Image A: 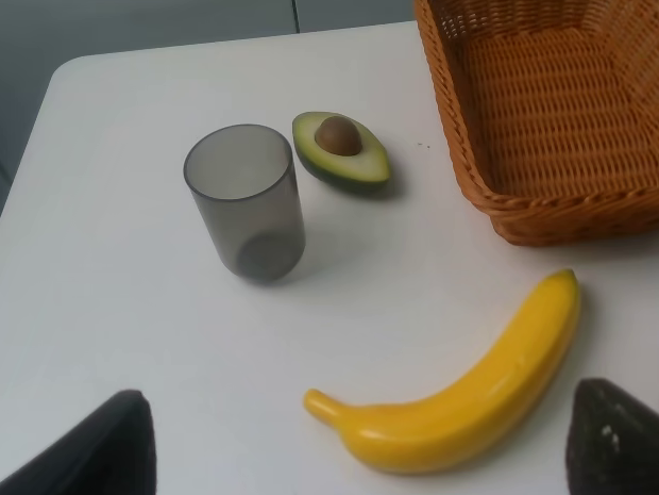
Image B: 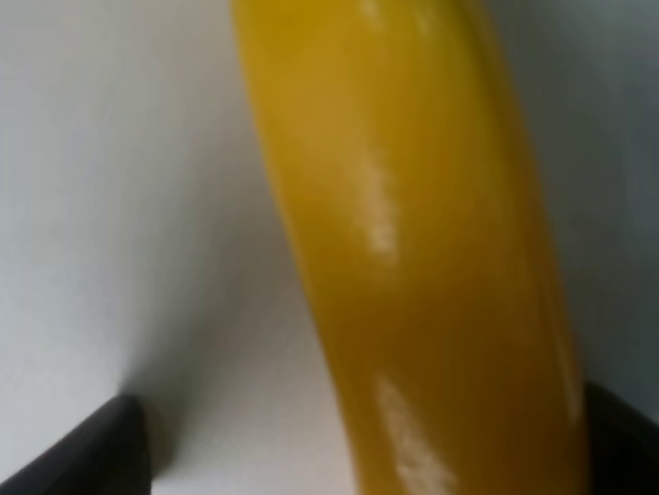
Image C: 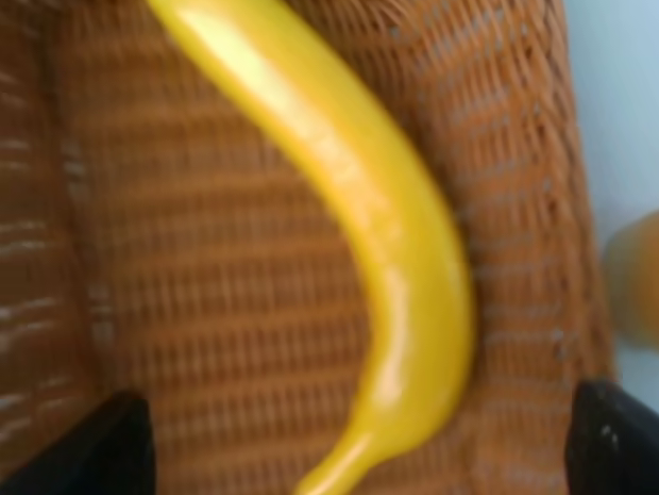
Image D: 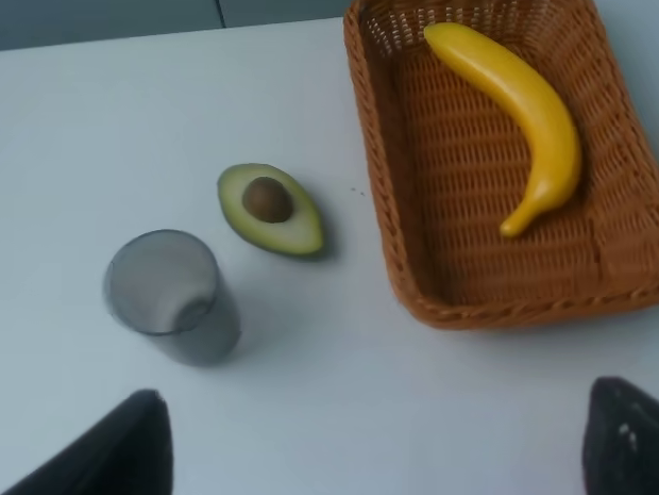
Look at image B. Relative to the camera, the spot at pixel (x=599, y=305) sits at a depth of 4.4 in.
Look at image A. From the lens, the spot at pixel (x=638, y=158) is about 19.6 in away.
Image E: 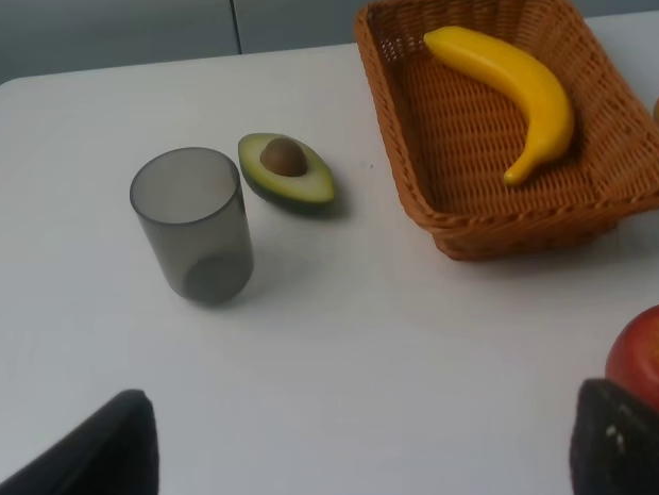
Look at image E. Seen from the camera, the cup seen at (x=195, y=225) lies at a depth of 15.6 in.
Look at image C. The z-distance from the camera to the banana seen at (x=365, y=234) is 8.4 in.
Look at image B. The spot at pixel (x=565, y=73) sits 3.9 in from the camera.
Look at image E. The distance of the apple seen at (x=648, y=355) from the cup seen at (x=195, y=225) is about 10.7 in.
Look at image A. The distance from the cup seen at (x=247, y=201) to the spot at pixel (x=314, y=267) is 4.0 in.
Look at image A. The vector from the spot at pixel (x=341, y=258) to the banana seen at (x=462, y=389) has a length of 5.7 in.
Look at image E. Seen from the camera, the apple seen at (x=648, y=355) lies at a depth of 14.4 in.
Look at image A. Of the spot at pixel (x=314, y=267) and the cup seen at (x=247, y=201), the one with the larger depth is the spot at pixel (x=314, y=267).
